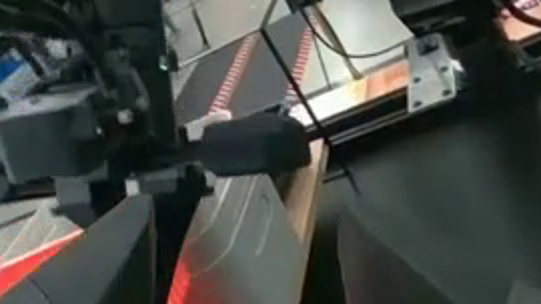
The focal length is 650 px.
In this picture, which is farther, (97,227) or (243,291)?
(243,291)

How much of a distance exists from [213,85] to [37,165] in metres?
3.275

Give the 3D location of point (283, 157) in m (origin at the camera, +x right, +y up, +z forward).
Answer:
(0.005, -0.002, 0.313)

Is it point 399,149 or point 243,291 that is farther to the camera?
point 399,149

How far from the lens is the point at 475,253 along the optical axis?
50.1cm

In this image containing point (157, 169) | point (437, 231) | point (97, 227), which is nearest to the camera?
point (97, 227)

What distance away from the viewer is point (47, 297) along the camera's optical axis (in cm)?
6.9

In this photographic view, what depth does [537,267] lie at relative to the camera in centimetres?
46.1

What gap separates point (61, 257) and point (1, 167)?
0.288 m

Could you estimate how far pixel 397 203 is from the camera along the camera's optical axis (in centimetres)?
59.4

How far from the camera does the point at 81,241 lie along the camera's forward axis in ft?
0.275

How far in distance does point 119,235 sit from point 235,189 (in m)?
0.366

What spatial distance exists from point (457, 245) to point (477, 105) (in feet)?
0.634

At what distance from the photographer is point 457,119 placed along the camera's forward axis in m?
0.655

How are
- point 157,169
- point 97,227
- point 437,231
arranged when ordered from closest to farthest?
point 97,227
point 157,169
point 437,231

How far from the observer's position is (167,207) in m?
0.341

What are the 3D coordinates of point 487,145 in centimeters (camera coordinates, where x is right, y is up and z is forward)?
(18.7, 0.7, 59.6)

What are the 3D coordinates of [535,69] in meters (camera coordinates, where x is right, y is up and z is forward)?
(0.243, 0.078, 0.631)

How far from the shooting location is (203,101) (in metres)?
3.430

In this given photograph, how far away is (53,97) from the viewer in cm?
29.4

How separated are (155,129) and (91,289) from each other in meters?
0.269

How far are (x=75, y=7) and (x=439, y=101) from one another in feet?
1.418

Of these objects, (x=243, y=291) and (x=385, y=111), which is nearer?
(x=243, y=291)
